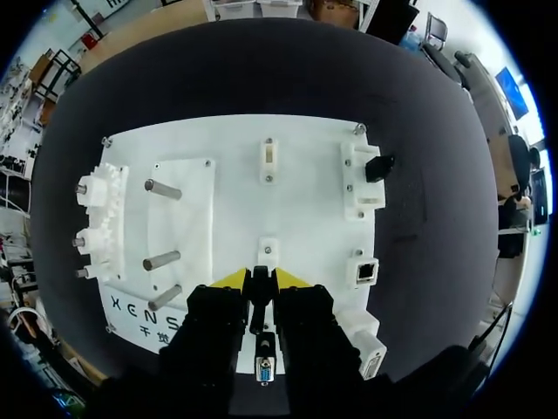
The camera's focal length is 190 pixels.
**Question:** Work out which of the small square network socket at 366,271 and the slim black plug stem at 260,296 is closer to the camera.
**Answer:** The slim black plug stem

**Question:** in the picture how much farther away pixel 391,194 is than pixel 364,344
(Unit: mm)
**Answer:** About 63 mm

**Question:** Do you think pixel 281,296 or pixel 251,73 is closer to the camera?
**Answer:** Pixel 281,296

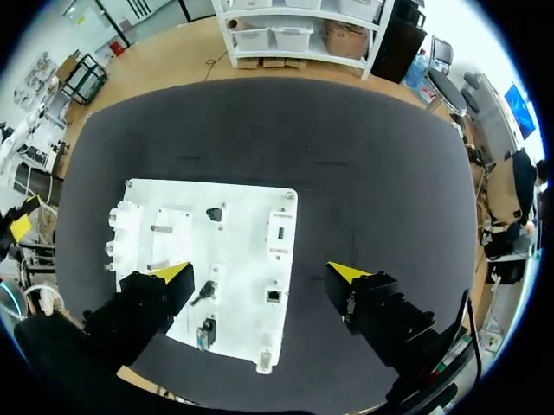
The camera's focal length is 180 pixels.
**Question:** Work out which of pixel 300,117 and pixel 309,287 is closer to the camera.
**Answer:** Pixel 309,287

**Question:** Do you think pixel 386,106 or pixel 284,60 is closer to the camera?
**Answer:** Pixel 386,106

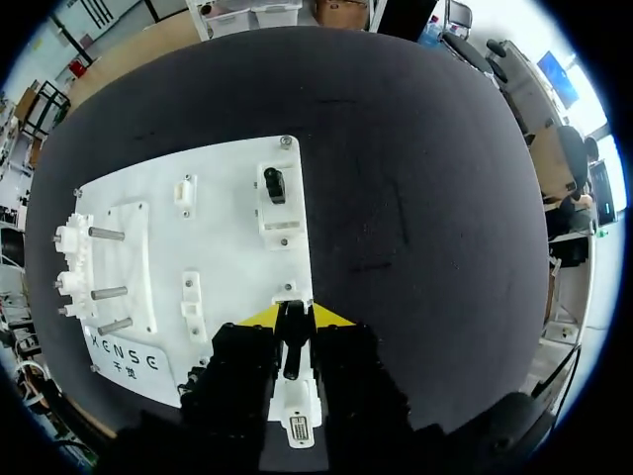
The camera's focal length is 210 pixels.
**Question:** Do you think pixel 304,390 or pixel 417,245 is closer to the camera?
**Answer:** Pixel 304,390

